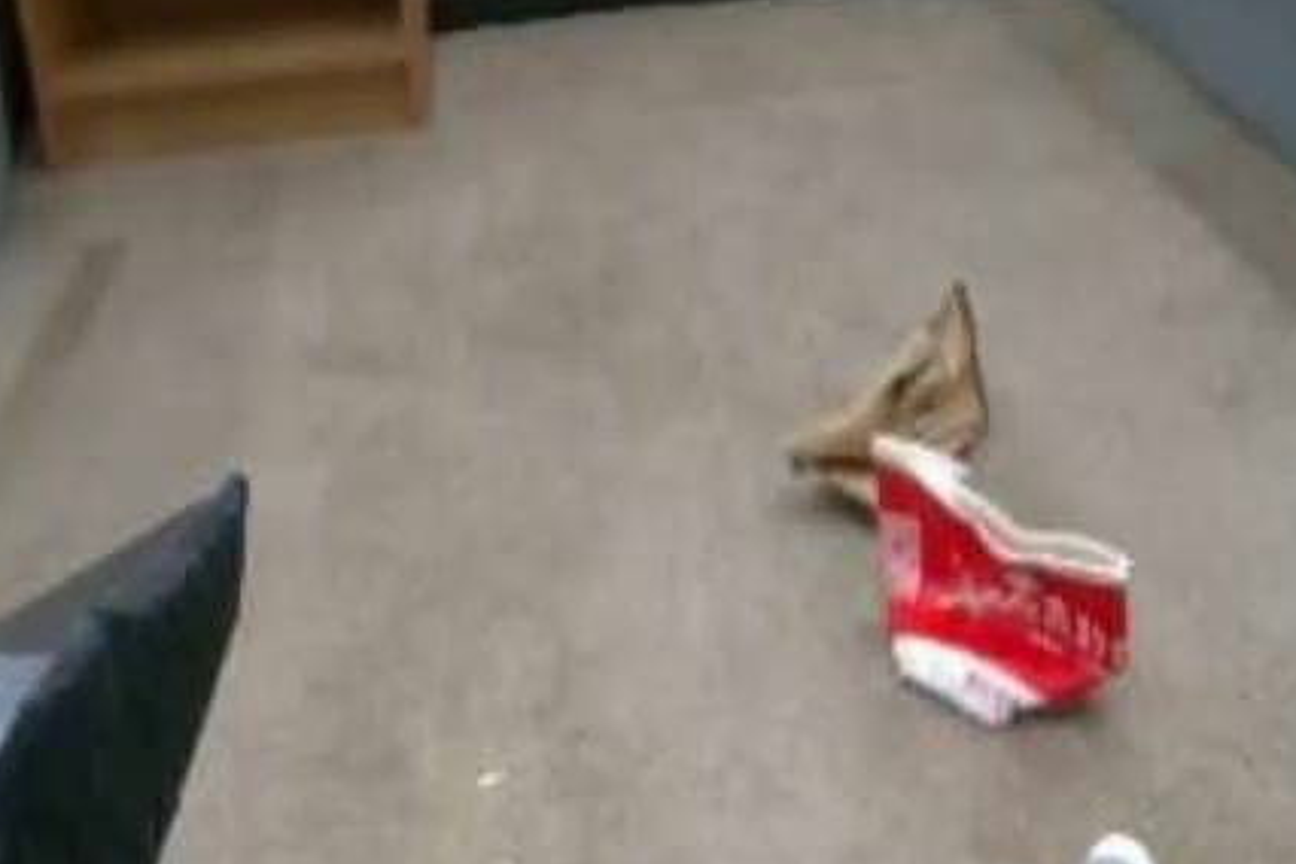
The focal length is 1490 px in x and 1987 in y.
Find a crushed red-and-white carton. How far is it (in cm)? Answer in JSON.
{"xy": [1005, 613], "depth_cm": 79.0}
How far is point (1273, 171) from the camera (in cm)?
135.5
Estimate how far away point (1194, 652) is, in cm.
82.8
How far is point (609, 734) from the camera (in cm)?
80.2
